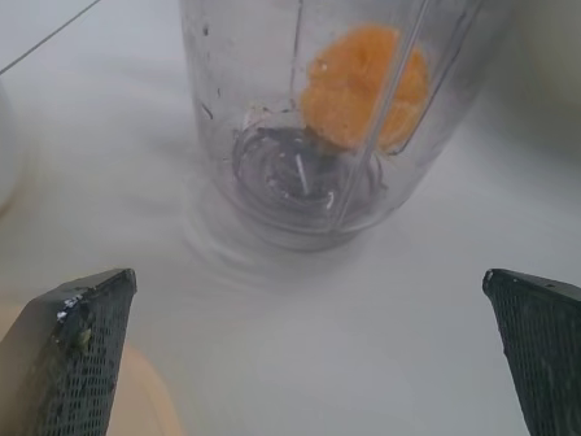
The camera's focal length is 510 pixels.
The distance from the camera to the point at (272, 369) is 7 inches.
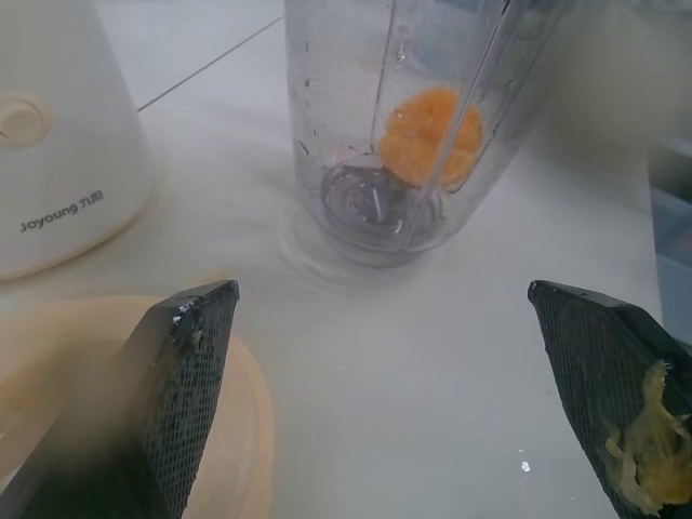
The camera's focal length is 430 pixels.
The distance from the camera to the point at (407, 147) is 7 inches.
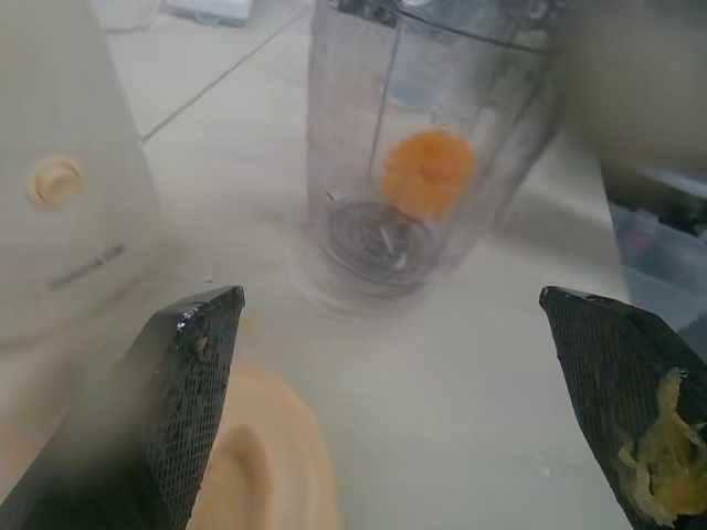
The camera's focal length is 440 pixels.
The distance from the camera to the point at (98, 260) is 8 inches.
